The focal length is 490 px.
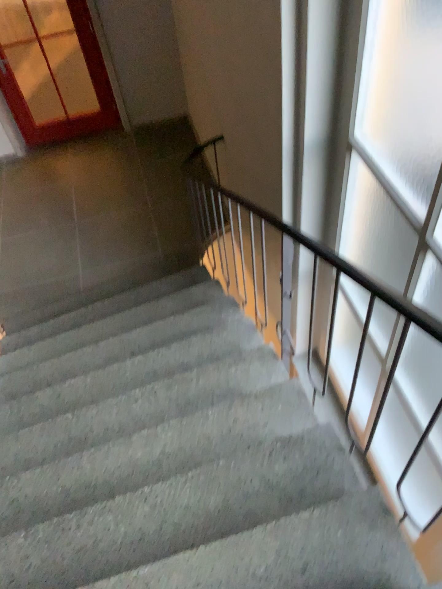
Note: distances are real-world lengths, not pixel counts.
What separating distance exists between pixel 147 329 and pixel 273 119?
1371 millimetres

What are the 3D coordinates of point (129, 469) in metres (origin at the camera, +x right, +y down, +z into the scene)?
(-0.37, 0.73, 1.98)

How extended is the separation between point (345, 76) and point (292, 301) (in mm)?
1406

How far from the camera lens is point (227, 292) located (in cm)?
318

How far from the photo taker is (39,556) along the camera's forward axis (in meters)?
1.72

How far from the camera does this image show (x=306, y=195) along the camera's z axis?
244 centimetres

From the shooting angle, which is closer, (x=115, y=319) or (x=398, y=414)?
(x=398, y=414)

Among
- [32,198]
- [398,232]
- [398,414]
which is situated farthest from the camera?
[32,198]

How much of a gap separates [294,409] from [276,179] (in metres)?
1.26

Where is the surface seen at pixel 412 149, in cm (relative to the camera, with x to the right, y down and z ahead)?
(69, -50, 175)

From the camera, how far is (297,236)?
233cm

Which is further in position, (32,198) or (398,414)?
(32,198)

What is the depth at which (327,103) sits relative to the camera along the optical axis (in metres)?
2.11

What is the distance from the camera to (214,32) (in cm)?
307

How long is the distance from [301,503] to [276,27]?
1.82m

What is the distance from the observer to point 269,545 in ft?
5.00

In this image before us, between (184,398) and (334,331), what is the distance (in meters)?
0.77

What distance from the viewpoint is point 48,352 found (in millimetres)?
3123

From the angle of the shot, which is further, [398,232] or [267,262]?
[267,262]

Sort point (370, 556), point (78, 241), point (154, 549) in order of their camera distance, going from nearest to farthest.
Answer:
point (370, 556) → point (154, 549) → point (78, 241)

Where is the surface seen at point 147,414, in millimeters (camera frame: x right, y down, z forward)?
(-333, 577, 2240)

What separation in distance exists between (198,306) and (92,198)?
2.33 m

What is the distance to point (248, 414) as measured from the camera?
2.17 m
